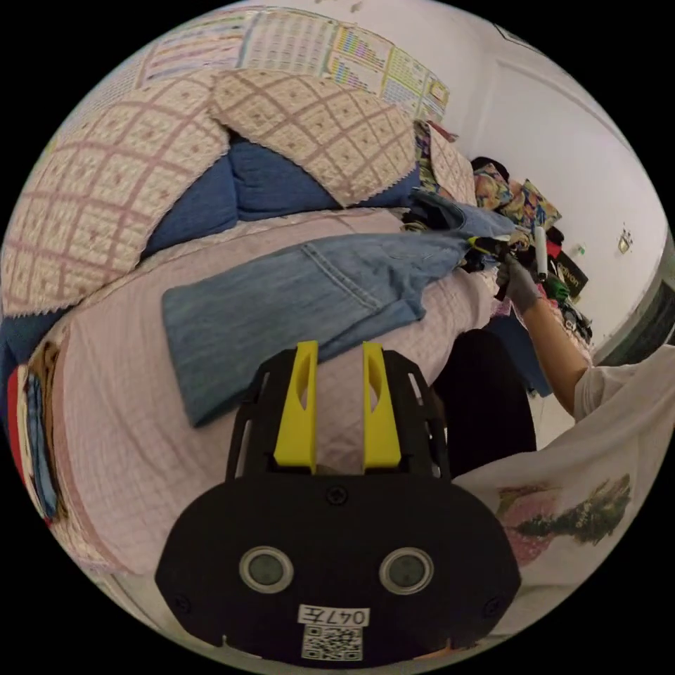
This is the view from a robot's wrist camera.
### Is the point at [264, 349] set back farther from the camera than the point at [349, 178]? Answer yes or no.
No.

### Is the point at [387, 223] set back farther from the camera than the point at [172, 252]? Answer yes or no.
Yes.

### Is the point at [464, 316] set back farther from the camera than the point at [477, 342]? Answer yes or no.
Yes.

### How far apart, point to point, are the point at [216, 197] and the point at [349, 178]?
63.0cm or so.

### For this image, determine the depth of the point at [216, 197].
Maybe 54.6cm.

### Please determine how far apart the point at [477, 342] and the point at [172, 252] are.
106.9cm or so.

